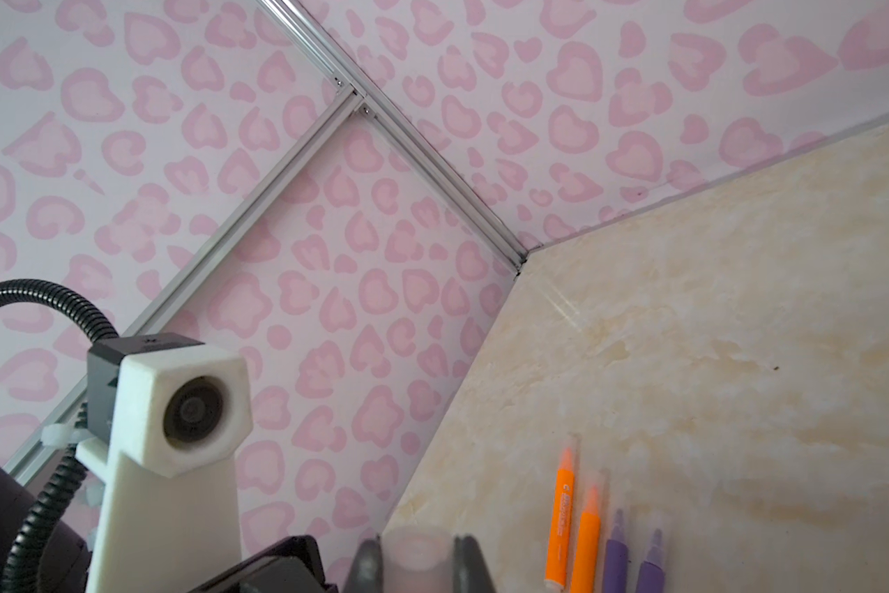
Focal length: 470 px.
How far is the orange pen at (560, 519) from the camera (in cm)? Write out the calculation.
Real span ≈ 13.1 cm
Endpoints: (554, 592), (567, 440)
Span in the image = √((567 - 554)² + (592 - 440)²) = 153 px
Depth = focal length × real span / span in the image = 470 × 13.1 / 153 = 40.2 cm
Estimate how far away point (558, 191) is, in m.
0.734
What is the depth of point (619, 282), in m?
0.569
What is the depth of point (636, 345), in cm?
47.9
